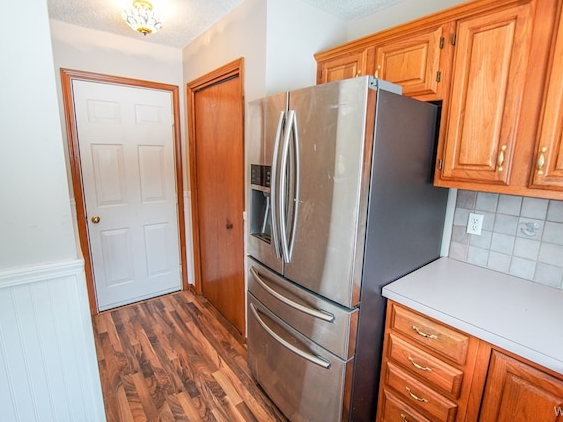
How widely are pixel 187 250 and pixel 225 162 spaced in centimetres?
123

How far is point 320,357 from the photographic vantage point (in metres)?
1.36

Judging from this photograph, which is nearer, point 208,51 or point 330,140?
point 330,140

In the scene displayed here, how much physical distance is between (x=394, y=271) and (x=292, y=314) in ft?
1.80

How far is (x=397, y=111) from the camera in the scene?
3.90ft

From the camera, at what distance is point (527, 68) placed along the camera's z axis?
1.08 meters

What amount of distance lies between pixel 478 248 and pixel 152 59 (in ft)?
9.53

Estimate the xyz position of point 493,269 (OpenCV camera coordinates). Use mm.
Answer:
(1135, 312, 1507)

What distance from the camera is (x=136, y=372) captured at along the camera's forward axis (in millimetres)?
2013

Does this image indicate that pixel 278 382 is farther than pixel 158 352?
No

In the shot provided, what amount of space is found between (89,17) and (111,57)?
1.12 feet

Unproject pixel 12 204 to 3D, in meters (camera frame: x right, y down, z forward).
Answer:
(-0.96, -0.02, 1.09)

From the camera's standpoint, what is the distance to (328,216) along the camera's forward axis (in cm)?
123

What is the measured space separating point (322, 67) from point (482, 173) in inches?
46.5

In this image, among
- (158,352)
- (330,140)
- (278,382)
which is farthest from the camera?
(158,352)

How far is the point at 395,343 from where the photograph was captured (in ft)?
4.34

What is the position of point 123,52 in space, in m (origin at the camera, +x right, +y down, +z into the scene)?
(-1.31, -1.33, 2.49)

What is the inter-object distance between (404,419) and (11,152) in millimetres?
1916

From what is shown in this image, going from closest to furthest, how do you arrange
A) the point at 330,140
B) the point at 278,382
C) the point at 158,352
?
the point at 330,140 → the point at 278,382 → the point at 158,352

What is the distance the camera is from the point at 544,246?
4.37 feet

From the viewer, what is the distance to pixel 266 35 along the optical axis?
5.63 ft

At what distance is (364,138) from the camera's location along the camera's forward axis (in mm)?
1089

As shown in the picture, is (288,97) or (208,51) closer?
(288,97)
